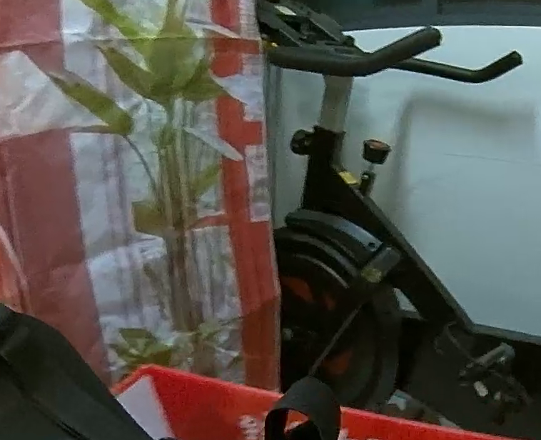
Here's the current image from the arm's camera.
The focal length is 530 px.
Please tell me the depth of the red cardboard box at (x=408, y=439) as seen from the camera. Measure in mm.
About 307 mm from the camera.

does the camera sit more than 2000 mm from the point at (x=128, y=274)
no

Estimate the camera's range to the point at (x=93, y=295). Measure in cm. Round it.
The point at (x=93, y=295) sits about 80 cm away.

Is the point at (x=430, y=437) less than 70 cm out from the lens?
yes

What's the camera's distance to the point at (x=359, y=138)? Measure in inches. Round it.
Somewhere near 51 in.

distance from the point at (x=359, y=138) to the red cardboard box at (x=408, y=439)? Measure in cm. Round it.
Around 104 cm, point to point.

